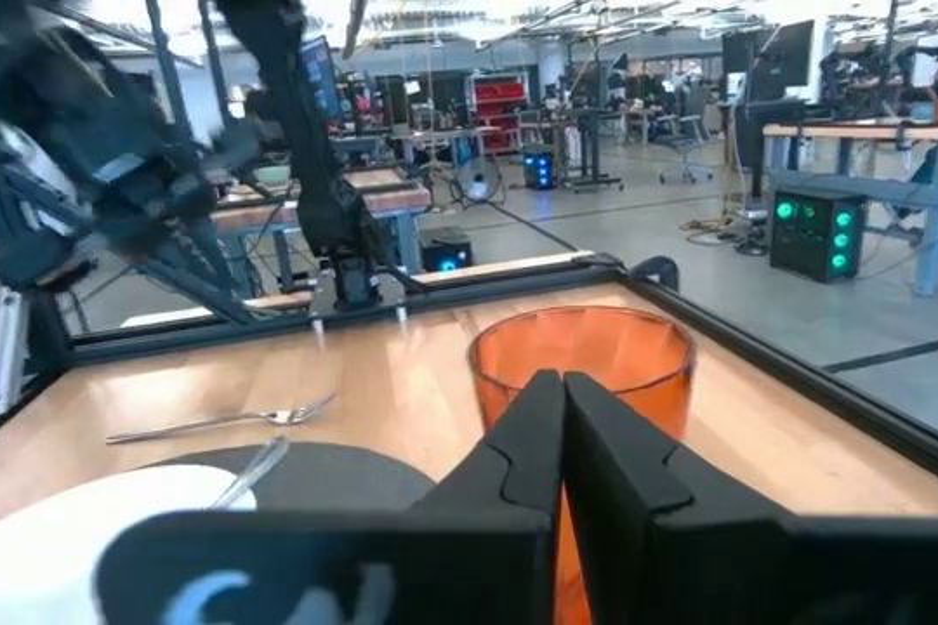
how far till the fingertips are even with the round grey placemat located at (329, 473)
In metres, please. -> roughly 0.293 metres
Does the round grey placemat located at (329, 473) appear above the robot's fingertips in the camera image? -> no
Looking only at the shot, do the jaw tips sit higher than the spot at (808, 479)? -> yes
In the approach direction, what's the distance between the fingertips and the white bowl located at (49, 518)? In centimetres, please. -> roughly 17.6 centimetres
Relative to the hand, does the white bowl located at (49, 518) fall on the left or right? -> left
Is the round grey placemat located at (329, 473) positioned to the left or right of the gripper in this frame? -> left
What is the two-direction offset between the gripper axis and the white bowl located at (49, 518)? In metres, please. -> 0.291 metres left; 0.182 metres down
